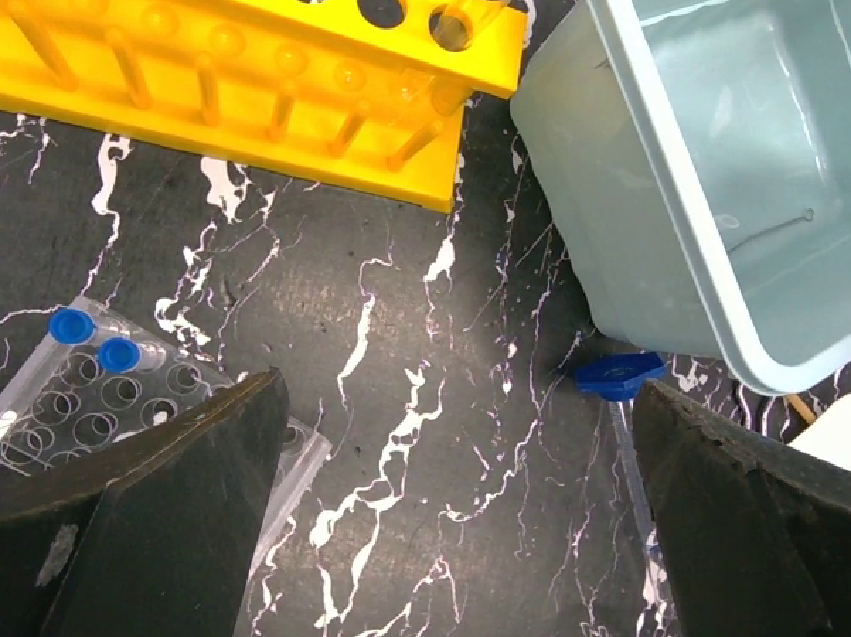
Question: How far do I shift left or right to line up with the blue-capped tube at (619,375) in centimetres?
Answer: 9 centimeters right.

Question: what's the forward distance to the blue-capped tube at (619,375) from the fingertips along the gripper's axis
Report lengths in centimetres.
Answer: About 12 centimeters.

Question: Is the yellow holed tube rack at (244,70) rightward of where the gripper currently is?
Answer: No.

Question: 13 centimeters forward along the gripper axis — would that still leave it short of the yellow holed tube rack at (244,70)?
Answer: Yes.

